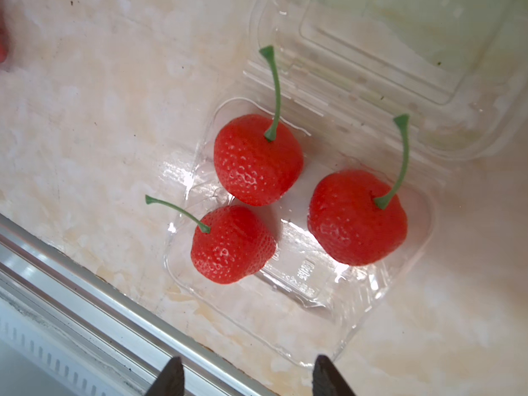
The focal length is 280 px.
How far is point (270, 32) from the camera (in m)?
0.13
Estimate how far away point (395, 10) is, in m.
0.12
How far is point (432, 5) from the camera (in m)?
0.11
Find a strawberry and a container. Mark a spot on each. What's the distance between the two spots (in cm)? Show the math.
Strawberry: pixel (256, 151), depth ≈ 11.6 cm
Container: pixel (444, 46), depth ≈ 11.3 cm
Gap across the image ≈ 8.4 cm
Depth gap = 11.6 − 11.3 = 0.3 cm
Straight-line distance = √(gap across the image² + depth gap²) = √(8.4² + 0.3²) = 8.4 cm
